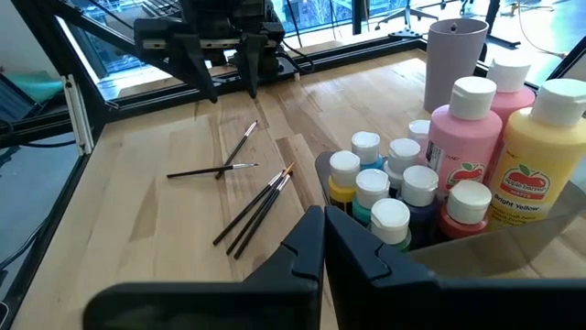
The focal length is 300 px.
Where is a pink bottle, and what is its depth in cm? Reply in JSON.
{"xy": [467, 125], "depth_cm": 21.9}
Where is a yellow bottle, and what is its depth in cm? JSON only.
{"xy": [544, 150], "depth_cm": 20.2}
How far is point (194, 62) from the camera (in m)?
0.342
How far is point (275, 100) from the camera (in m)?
0.598
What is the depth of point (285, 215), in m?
0.362
